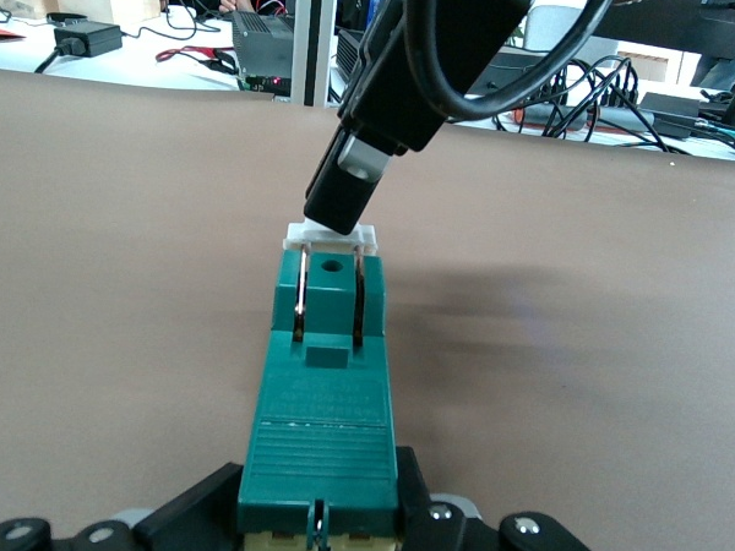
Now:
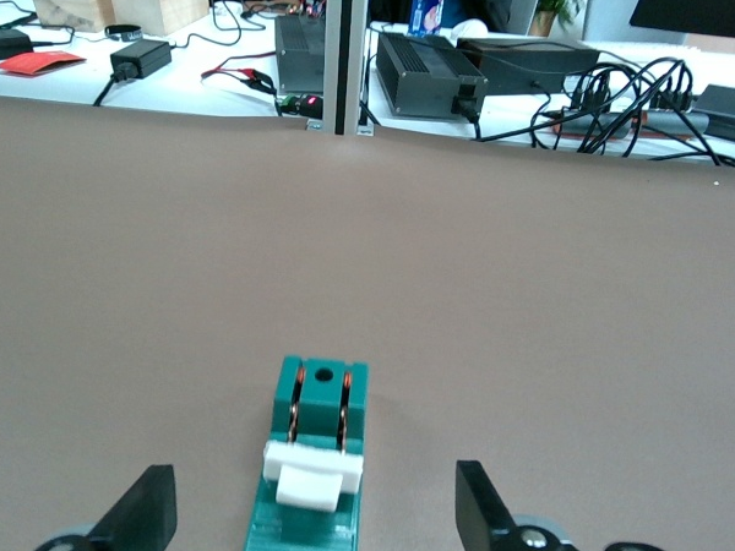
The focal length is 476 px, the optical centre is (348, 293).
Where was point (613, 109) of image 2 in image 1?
[569, 101]
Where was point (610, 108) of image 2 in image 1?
[567, 98]
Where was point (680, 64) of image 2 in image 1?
[626, 63]
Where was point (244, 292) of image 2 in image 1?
[217, 229]
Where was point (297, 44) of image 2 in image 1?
[258, 29]
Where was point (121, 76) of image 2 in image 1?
[67, 50]
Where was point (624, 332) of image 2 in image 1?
[622, 272]
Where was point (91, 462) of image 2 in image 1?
[31, 388]
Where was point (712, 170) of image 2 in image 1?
[666, 155]
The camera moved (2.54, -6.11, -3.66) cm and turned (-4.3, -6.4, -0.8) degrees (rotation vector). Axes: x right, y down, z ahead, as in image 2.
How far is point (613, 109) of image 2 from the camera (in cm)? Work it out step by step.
Same point in image 1: (569, 101)
Lens distortion: small
Without the rotation = (569, 101) rotated by (4.3, 6.4, 0.8) degrees = (650, 48)
Parallax in y = 48 - 109 = -61 px
Pixels from centre = 48 - 293 = -245 px
Depth = (focal length * move down - pixels from centre * move ahead) / parallax = (476 * (-6.11) - (-245) * (-3.66)) / (-61) = (-2908.36 - 896.7) / (-61) = -3805.06 / (-61) = 62.4 cm
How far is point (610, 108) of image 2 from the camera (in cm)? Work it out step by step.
Same point in image 1: (567, 98)
Lens distortion: small
Without the rotation = (567, 98) rotated by (4.3, 6.4, 0.8) degrees = (648, 45)
Parallax in y = 45 - 108 = -63 px
Pixels from centre = 45 - 293 = -248 px
Depth = (focal length * move down - pixels from centre * move ahead) / parallax = (476 * (-6.11) - (-248) * (-3.66)) / (-63) = (-2908.36 - 907.68) / (-63) = -3816.04 / (-63) = 60.6 cm
